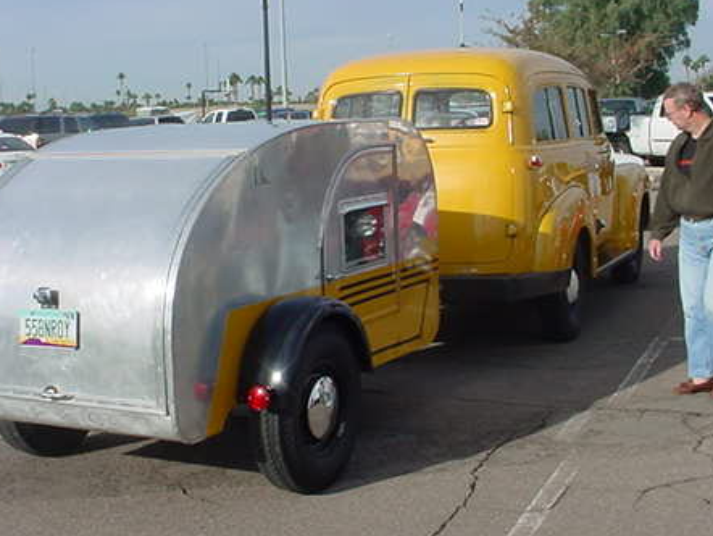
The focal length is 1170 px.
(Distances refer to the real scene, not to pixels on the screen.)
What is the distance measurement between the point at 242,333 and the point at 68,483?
1.33 m

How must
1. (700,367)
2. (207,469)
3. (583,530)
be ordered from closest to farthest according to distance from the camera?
(583,530) → (207,469) → (700,367)

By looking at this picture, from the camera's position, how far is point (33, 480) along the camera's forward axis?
6142mm

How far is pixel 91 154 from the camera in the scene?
613 centimetres

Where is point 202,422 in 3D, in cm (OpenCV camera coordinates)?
(-71, 71, 540)

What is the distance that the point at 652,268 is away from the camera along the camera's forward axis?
44.1ft

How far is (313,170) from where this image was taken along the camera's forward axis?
6189mm

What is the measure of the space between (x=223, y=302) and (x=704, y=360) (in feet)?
11.5

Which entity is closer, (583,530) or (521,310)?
(583,530)

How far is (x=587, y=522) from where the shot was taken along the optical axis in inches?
210

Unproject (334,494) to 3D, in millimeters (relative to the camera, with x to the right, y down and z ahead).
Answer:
(-108, 1122, 5815)

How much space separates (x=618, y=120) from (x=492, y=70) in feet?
10.8

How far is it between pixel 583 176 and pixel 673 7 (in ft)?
241

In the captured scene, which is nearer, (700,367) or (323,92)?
(700,367)

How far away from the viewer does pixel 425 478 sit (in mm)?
6048

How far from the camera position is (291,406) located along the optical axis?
5.53 m

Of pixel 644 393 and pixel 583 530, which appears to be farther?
pixel 644 393

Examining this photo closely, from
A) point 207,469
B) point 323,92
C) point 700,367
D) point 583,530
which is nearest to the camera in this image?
point 583,530

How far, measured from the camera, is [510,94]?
28.4ft

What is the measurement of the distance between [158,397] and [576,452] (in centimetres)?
243

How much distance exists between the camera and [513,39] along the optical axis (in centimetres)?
4467

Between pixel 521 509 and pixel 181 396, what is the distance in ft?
5.52

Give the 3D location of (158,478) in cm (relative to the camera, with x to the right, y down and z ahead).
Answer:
(-104, 110, 613)
